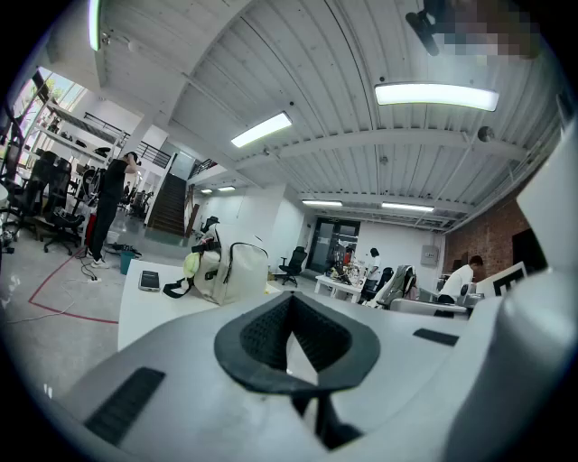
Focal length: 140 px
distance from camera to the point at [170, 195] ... 436cm
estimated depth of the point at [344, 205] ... 429cm
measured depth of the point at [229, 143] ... 264cm
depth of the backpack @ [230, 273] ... 47cm
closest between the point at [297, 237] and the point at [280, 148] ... The point at [280, 148]
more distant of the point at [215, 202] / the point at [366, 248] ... The point at [215, 202]
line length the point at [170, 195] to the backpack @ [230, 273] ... 620cm
